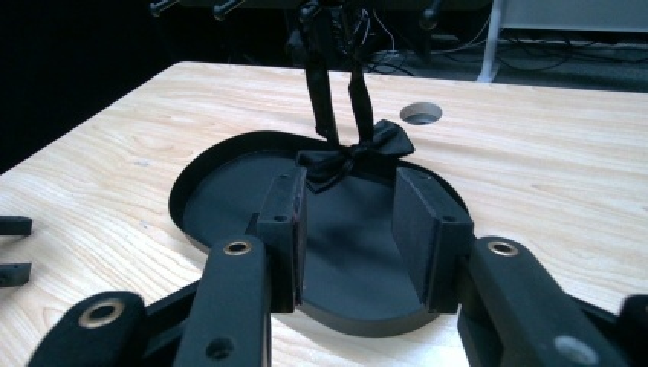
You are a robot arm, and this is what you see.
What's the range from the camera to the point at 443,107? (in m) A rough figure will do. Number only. 0.40
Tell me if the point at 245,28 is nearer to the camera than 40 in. no
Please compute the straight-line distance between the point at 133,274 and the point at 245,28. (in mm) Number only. 1519
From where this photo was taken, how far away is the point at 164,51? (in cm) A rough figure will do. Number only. 131
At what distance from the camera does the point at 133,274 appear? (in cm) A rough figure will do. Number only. 31
